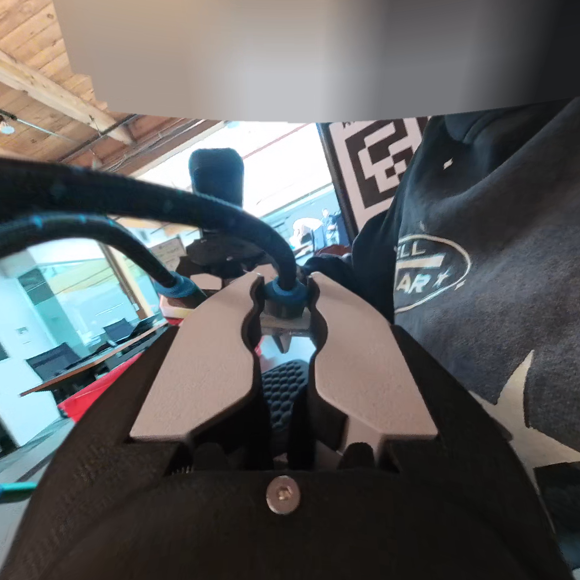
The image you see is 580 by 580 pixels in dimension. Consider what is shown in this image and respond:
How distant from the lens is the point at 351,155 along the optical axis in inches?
23.67

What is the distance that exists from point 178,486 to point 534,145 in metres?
0.174

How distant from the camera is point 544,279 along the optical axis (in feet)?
0.338

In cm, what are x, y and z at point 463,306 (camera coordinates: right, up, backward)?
(8.5, -0.9, -14.1)

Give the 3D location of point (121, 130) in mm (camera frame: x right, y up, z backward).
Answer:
(-2320, 2180, -3959)

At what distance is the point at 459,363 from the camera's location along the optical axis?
0.134m

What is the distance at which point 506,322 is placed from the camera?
4.45 inches

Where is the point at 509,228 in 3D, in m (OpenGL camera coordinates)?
(0.100, 0.028, -0.134)

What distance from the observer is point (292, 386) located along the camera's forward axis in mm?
351

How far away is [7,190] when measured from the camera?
44mm

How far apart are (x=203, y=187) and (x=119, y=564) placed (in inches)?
9.72

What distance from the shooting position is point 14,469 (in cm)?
58.0

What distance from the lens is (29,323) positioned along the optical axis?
484.7cm

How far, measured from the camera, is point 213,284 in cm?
23.8

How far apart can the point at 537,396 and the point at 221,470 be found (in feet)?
0.330

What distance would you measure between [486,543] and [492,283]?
0.366ft

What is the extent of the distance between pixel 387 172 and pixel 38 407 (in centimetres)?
583.7

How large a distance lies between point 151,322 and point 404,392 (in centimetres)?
324.3
